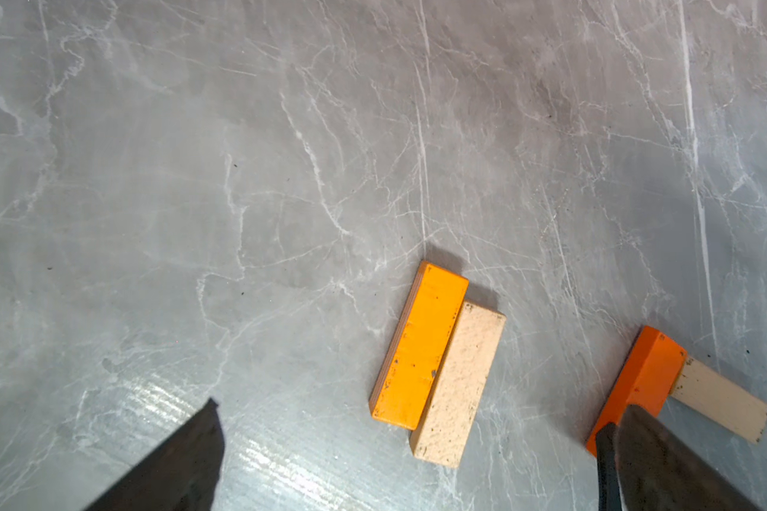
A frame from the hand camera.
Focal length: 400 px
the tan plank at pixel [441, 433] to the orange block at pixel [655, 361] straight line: 151 mm
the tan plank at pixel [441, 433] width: 30 mm
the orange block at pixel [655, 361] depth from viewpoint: 267 mm
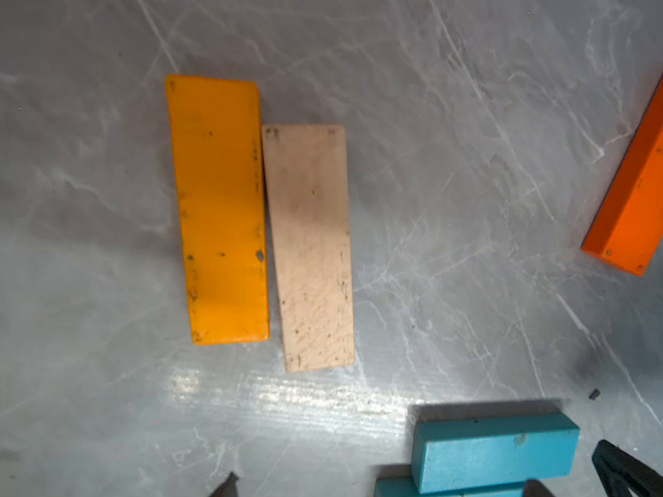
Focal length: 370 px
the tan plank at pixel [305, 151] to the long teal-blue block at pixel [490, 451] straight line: 158 mm
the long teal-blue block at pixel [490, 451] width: 33 mm
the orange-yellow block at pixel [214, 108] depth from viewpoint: 121 mm
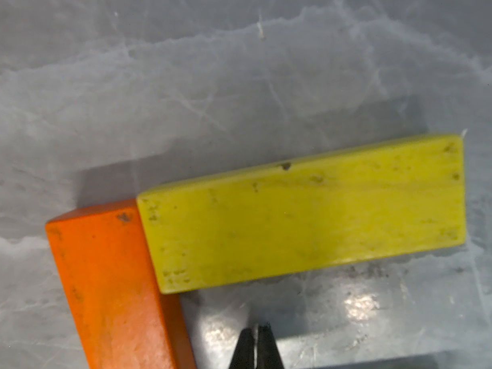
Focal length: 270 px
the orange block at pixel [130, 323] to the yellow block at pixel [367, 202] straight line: 79 mm
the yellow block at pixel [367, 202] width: 30 mm
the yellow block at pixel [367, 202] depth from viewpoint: 74 mm
